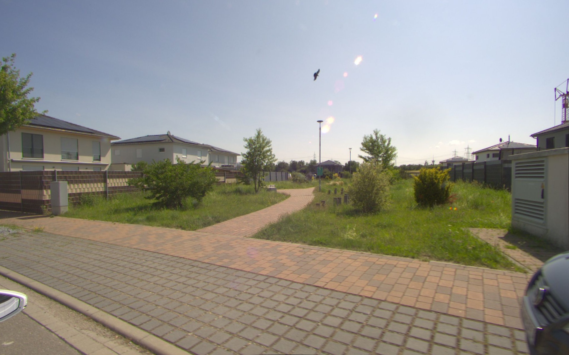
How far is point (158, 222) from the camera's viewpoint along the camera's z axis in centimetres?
911

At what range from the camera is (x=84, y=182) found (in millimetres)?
14154

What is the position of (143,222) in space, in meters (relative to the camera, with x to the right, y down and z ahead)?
(-4.49, 1.21, 9.24)

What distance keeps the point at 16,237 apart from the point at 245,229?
5.99 metres

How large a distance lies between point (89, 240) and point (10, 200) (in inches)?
434

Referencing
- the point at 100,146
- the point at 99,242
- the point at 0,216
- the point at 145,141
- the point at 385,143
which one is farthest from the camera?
the point at 145,141

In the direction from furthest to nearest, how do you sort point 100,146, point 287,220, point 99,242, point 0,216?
point 100,146, point 0,216, point 287,220, point 99,242

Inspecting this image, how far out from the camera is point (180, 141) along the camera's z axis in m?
40.9

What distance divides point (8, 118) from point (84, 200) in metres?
6.01

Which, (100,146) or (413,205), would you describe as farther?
(100,146)

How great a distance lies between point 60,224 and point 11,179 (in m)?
7.57

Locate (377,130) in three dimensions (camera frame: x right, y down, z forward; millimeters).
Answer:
(7579, -4141, 23715)

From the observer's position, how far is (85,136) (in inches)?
1194

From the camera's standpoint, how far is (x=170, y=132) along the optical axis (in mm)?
46719

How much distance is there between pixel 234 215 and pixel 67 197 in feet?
24.9

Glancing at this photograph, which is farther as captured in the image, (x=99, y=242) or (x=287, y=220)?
(x=287, y=220)

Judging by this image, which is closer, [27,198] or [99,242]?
[99,242]

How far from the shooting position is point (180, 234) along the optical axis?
7327 millimetres

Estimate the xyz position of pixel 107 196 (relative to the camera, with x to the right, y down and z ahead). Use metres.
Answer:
(-9.24, 0.71, 15.17)

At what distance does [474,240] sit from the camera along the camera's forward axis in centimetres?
560

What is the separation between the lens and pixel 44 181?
12.4 meters

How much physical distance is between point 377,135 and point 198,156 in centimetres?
3030

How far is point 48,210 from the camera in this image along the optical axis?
12.5 metres
